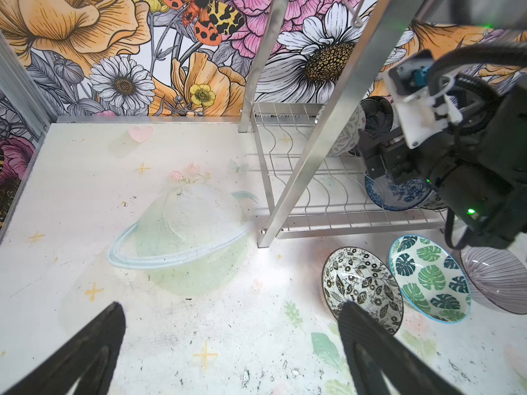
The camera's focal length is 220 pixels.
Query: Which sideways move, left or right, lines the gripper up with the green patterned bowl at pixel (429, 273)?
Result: right
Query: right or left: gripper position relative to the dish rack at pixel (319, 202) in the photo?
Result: left
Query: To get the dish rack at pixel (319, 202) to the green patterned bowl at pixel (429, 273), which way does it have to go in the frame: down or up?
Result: down
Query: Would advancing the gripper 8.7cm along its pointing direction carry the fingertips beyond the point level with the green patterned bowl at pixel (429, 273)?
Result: no
